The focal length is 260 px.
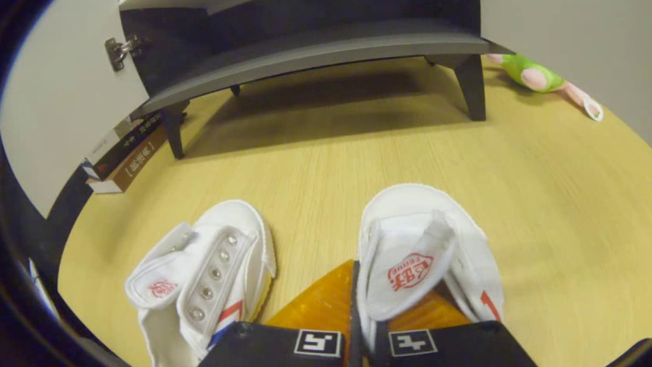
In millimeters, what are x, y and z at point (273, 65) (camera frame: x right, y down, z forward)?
(-59, -134, 224)

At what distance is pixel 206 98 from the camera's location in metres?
0.589

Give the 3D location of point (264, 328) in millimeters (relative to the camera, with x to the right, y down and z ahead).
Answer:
(-24, 59, 73)

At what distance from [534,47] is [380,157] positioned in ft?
0.670

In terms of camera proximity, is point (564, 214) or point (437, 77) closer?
point (564, 214)

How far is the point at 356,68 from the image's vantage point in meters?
0.488

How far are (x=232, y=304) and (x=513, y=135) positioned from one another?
0.349m

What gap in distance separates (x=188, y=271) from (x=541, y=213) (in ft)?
0.926

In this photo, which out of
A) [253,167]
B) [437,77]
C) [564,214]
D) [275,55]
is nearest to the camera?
[564,214]

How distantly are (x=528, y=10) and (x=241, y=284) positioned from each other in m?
0.316

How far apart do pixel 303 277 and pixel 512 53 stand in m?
0.319

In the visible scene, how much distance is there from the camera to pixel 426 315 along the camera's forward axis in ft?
0.278

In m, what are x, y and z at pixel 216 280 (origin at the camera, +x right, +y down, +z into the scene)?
(-0.070, 0.068, 0.134)

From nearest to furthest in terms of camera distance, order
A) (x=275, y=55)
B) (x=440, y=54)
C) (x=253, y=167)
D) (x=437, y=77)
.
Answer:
(x=440, y=54) < (x=275, y=55) < (x=253, y=167) < (x=437, y=77)

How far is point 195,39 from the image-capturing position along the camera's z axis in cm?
36.2

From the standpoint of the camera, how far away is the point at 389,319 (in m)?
0.085

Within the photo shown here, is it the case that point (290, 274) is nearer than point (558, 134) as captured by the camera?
Yes

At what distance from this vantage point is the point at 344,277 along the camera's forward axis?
0.129 m

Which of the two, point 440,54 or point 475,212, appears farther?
point 440,54

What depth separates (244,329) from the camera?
71 mm

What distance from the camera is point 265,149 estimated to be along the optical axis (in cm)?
32.9

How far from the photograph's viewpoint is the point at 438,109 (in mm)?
311

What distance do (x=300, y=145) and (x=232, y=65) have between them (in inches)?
6.06
